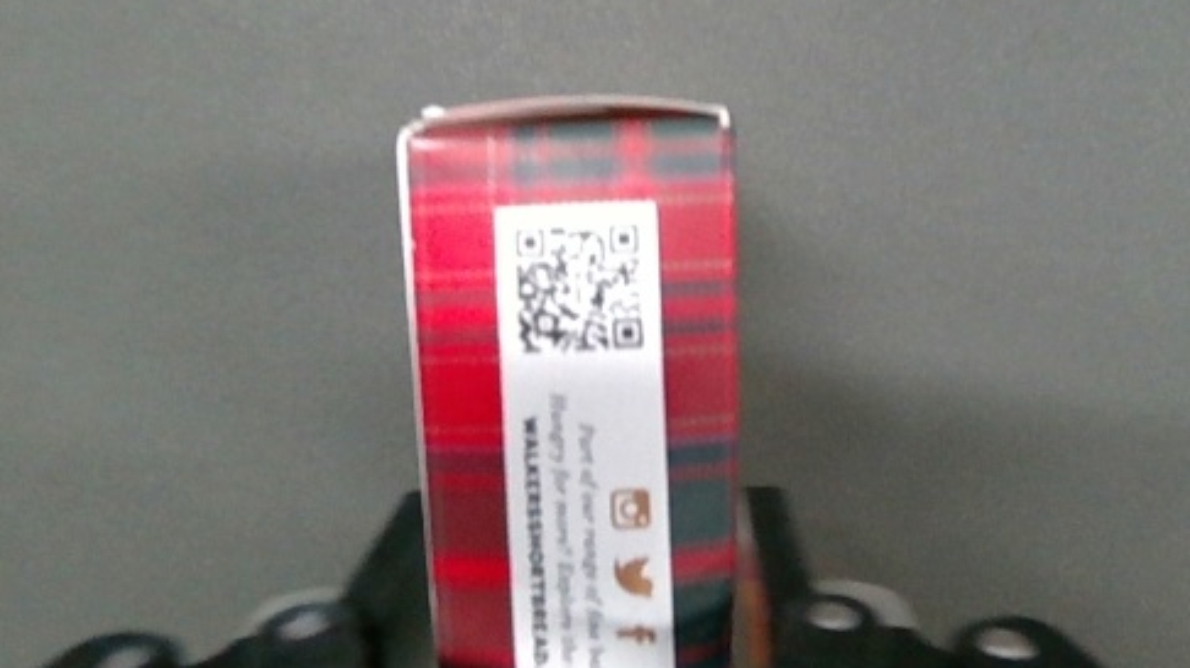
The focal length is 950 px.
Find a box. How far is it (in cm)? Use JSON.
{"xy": [569, 223], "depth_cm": 11.4}
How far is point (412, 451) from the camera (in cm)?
21.5
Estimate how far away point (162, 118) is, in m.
0.211
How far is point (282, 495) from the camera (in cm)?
21.6
